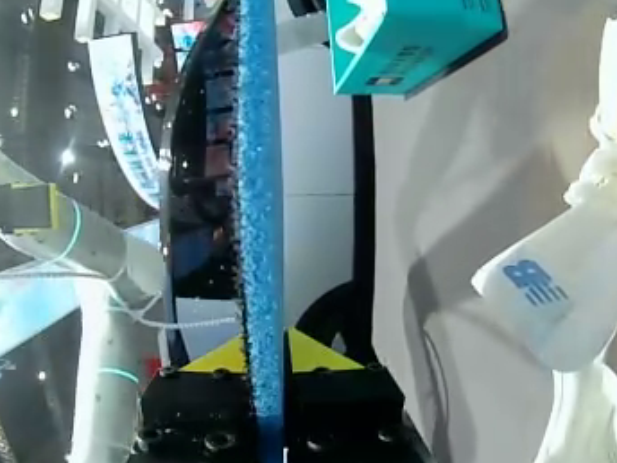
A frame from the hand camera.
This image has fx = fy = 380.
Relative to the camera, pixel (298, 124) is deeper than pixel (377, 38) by 7.2 ft.
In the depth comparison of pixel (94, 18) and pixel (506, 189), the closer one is pixel (506, 189).
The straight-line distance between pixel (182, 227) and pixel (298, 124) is 3.8 ft.
